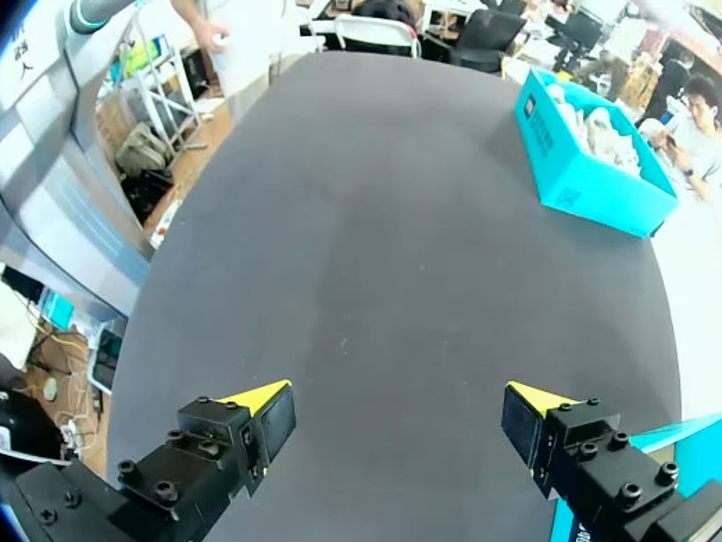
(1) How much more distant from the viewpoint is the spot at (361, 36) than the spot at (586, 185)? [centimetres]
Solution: 76.6 centimetres farther.
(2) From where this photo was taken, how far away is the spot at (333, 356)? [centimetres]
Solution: The spot at (333, 356) sits about 33.3 centimetres away.
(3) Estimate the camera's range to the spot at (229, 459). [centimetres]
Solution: Maybe 6.1 centimetres.
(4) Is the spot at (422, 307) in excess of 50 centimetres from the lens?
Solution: no
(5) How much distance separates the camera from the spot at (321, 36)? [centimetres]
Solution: 166.4 centimetres from the camera.
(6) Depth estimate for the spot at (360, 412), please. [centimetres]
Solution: It's about 30.2 centimetres away.
